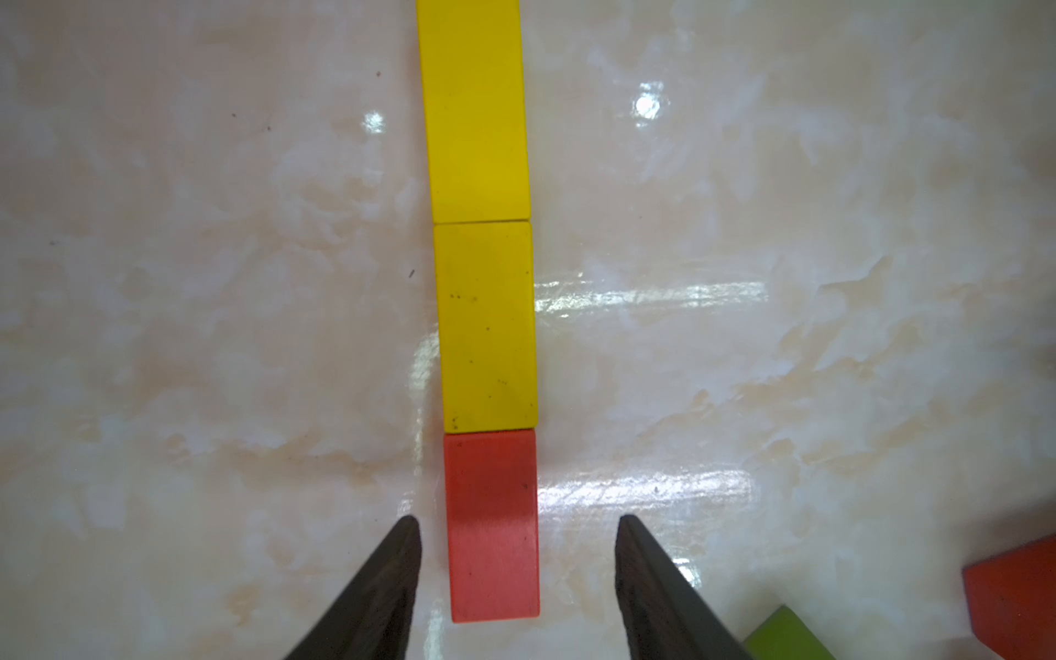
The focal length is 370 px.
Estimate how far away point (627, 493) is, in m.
0.136
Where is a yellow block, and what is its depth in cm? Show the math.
Position in the image: (485, 294)
Endpoints: (482, 223), (492, 430)
Apparent size = √((492 − 482)² + (430 − 223)²) = 207 px
Physical size ≈ 6.0 cm
Depth = focal length × physical size / apparent size = 370 × 6.0 / 207 = 10.7 cm
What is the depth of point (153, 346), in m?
0.122
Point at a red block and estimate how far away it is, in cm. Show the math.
Position in the image: (489, 461)
Endpoints: (489, 432), (497, 619)
Apparent size = √((497 − 489)² + (619 − 432)²) = 187 px
Physical size ≈ 6.0 cm
Depth = focal length × physical size / apparent size = 370 × 6.0 / 187 = 11.9 cm
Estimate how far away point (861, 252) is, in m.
0.132
